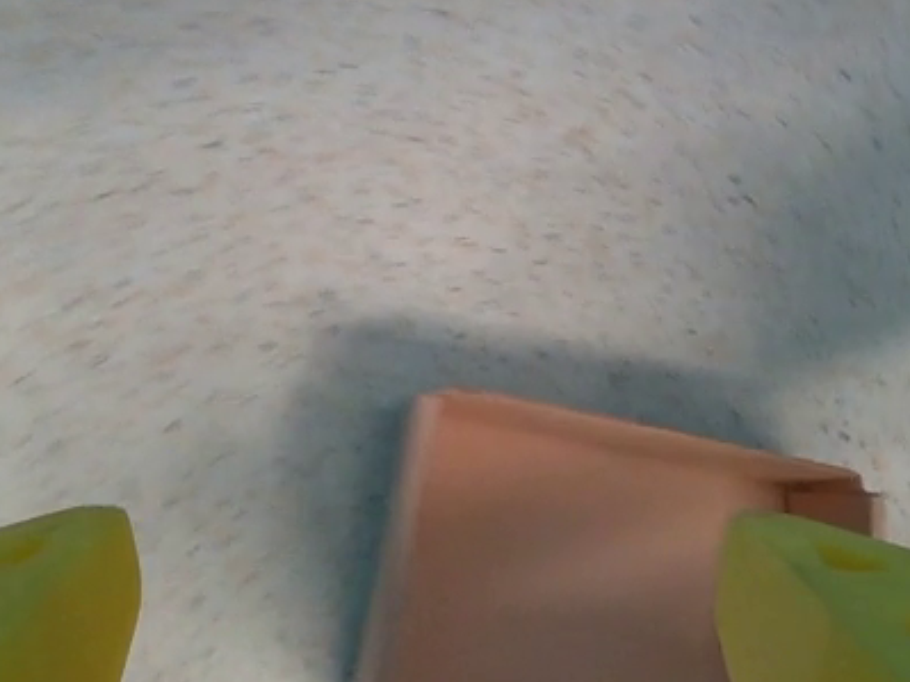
(1) What is the current distance between the fingertips and the box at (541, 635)? Tell me briefly.
Solution: About 22.6cm from the box.
